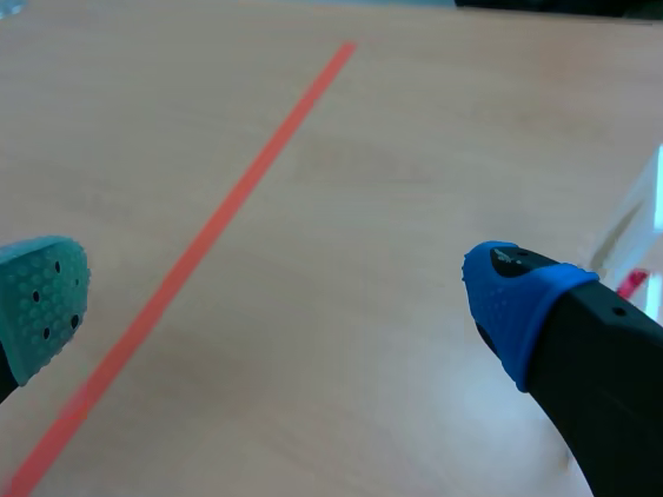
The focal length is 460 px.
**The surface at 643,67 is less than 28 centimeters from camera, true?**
No

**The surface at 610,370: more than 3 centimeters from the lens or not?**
Yes

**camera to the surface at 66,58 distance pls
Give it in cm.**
65.5

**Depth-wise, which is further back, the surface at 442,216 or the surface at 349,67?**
surface at 349,67

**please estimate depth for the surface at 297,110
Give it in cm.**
50.6

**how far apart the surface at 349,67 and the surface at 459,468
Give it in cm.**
43.7

